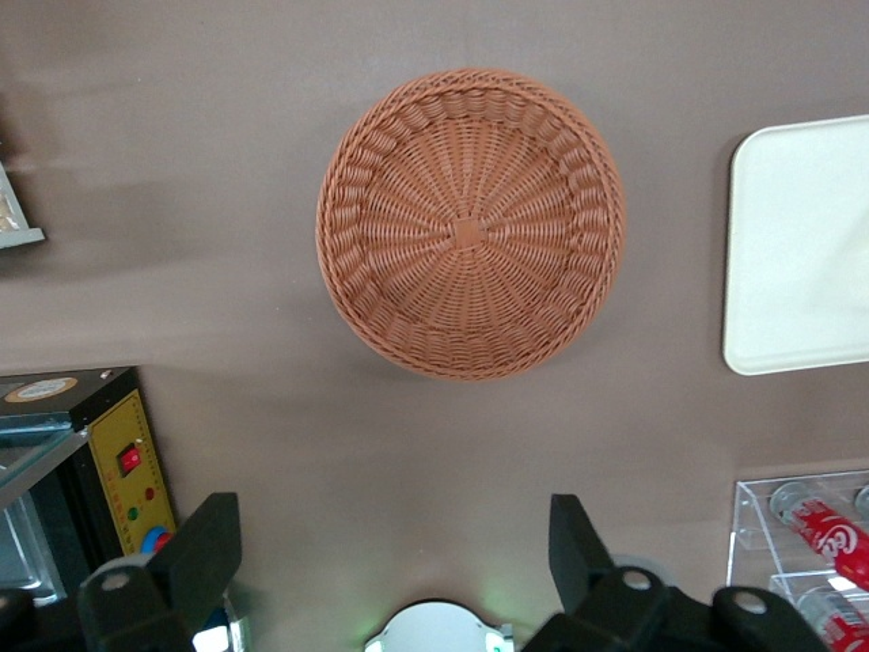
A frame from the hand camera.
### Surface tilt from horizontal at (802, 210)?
approx. 0°

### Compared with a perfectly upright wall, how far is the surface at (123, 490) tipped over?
approx. 2°

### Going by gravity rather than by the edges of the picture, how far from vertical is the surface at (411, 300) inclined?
approx. 89°

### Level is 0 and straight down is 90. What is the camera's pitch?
approx. 73°

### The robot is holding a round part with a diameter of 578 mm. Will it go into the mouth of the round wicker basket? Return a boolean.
false

